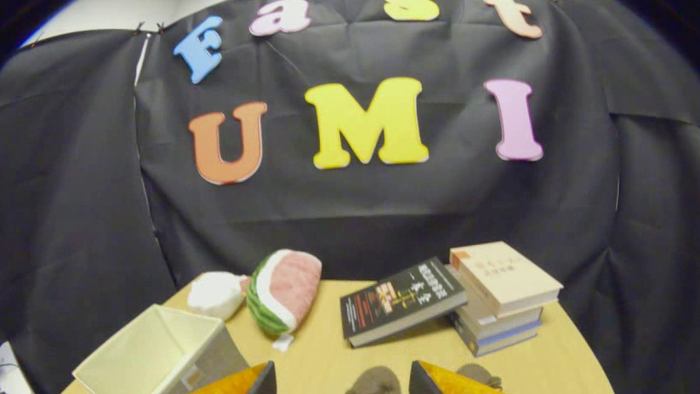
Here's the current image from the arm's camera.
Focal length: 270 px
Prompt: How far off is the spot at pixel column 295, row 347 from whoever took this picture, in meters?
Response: 0.482 m.

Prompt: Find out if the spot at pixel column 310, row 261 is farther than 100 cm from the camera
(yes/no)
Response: No.

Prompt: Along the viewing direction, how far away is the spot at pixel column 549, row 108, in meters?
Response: 0.683 m.

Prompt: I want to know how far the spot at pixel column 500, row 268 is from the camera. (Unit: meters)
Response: 0.511 m.

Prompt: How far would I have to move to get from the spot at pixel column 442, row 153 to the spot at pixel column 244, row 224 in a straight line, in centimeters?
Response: 70.6 cm.

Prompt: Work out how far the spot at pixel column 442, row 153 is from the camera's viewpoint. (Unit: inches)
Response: 30.7 in.

